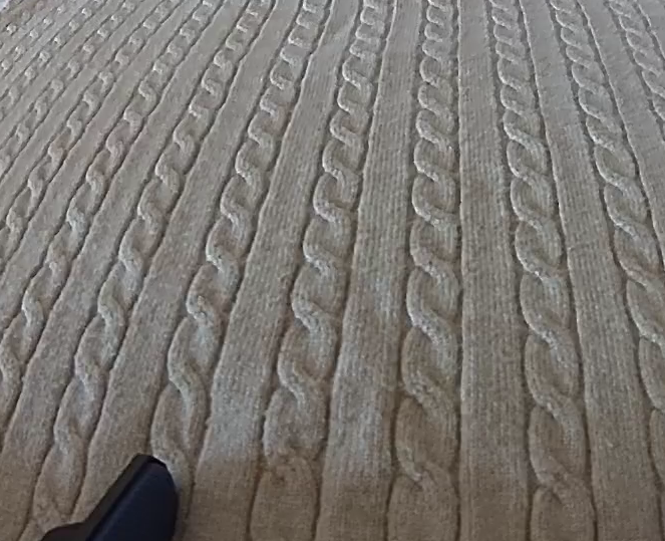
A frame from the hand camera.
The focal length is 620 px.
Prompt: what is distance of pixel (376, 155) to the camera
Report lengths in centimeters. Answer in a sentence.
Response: Measured from the camera, pixel (376, 155) is 18.0cm away.

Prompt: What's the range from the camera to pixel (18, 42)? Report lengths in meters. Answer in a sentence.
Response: From where the picture was taken, pixel (18, 42) is about 0.280m away.

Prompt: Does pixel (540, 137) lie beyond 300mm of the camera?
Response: No.

